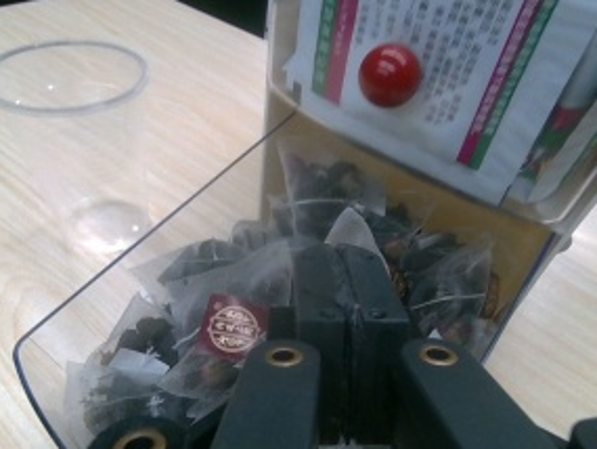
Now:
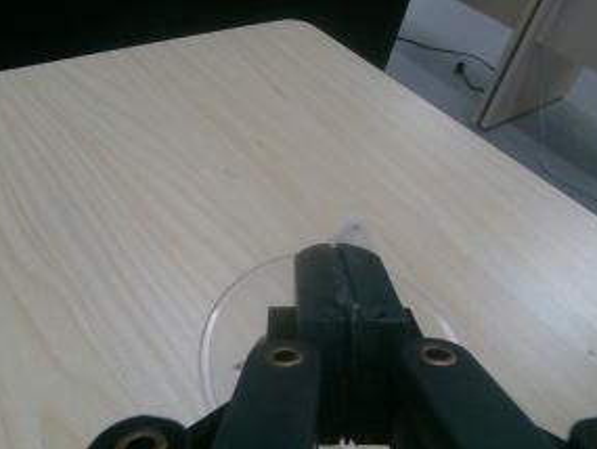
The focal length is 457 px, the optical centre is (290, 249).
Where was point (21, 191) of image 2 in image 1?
out of view
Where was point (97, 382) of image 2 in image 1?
out of view
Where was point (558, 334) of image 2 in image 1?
hidden
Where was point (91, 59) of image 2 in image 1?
out of view
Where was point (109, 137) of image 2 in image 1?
out of view
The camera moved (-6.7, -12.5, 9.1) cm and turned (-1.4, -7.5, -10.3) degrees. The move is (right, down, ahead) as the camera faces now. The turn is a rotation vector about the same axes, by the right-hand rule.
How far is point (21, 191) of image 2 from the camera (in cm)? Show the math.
Match in image 1: out of view, so can't triangulate
Estimated depth ≈ 26.6 cm
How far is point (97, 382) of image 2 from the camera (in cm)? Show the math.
Match in image 1: out of view, so can't triangulate
Estimated depth ≈ 20.0 cm
